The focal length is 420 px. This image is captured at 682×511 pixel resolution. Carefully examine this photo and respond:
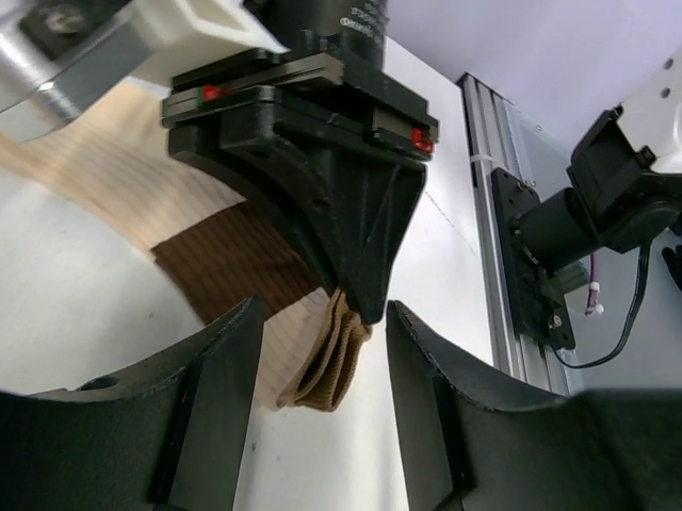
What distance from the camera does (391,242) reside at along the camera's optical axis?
19.7 cm

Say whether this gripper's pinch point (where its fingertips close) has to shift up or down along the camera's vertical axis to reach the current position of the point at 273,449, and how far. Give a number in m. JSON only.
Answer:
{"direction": "down", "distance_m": 0.074}

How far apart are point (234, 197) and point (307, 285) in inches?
2.71

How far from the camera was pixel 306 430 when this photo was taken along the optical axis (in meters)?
0.210

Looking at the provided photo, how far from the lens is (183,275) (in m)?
0.215

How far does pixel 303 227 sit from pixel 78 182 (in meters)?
0.123

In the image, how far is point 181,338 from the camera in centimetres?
20.0

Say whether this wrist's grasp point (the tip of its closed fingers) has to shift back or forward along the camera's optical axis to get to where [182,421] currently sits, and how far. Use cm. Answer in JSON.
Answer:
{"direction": "back", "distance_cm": 7.2}

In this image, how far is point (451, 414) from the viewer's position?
6.4cm

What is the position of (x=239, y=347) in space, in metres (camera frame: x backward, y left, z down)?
(-0.116, 0.028, 0.025)

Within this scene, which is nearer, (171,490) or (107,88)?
(171,490)

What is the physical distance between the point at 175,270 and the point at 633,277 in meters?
0.562

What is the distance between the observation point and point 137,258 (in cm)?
20.7

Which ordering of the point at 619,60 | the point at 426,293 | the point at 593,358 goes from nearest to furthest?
the point at 426,293 → the point at 593,358 → the point at 619,60

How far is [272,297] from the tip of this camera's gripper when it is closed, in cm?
9.1

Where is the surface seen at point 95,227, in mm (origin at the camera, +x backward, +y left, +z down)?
(-203, 120, -15)

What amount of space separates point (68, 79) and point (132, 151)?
150 millimetres

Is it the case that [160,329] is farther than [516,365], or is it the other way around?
[516,365]

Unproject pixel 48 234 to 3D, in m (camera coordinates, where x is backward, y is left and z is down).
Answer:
(-0.190, 0.134, -0.011)

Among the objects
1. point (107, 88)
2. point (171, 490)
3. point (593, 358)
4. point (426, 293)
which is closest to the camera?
point (171, 490)

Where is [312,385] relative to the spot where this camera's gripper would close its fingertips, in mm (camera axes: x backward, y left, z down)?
(-23, 5, 35)

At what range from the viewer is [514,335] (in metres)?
0.336

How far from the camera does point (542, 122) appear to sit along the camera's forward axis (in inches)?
24.54

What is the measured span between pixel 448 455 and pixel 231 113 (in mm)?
109

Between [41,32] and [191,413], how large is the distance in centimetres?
8.6

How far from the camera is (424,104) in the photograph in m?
0.172

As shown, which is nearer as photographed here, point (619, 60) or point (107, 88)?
point (107, 88)
